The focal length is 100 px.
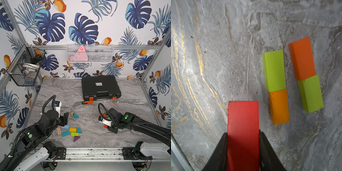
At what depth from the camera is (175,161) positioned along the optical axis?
0.506 ft

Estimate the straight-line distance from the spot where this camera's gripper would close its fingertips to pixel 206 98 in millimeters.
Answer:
96

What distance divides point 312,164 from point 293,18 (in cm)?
28.6

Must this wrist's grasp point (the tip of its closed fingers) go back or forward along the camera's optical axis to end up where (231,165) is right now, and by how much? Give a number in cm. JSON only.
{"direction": "back", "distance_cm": 2.2}

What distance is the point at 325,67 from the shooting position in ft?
0.65

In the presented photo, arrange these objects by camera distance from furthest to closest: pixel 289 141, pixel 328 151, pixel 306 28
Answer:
pixel 328 151
pixel 289 141
pixel 306 28

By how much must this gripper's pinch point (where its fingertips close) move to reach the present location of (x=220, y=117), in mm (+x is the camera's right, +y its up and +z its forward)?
(-53, -4, 67)

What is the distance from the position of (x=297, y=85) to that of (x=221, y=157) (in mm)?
170

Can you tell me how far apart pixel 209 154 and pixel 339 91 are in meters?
0.28

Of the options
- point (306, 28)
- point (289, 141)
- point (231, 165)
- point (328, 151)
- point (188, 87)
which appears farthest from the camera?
point (328, 151)

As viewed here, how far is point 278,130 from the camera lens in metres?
0.20

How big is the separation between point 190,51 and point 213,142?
0.15 meters

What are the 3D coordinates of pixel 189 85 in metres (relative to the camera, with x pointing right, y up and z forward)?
(-0.108, 0.000, 0.141)

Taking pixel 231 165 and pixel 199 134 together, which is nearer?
pixel 231 165

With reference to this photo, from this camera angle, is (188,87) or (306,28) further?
(306,28)

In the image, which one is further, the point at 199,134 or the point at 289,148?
the point at 289,148

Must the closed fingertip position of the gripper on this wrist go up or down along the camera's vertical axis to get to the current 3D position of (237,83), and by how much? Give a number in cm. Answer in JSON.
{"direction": "up", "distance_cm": 5.2}

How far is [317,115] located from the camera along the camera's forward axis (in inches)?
8.49

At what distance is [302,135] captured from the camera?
21.5cm

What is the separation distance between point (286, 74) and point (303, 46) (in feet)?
0.16

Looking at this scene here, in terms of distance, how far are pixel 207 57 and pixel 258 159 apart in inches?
5.48

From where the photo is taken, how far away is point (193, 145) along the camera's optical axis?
0.16 meters

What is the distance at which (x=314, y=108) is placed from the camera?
190 mm

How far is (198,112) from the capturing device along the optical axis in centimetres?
15.2

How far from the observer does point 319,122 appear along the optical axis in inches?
8.67

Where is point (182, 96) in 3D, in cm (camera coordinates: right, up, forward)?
(-12.0, -1.6, 14.1)

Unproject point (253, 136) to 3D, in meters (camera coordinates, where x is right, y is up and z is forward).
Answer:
(-0.003, -0.038, 0.079)
